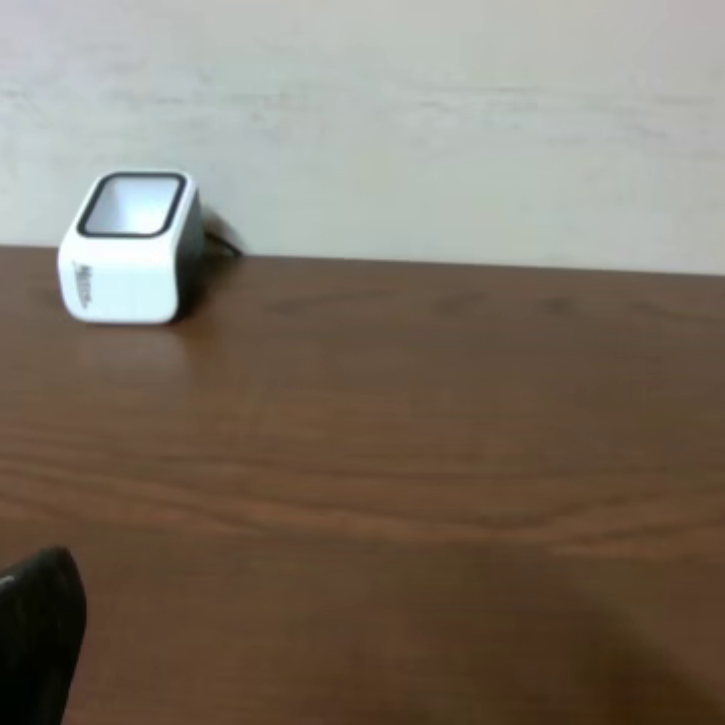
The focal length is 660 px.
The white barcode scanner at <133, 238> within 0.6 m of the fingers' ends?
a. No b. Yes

b.

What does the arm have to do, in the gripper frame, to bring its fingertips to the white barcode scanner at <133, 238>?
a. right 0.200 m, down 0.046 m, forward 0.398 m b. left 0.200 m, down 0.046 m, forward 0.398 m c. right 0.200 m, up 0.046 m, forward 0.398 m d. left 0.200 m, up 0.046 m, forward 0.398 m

b.

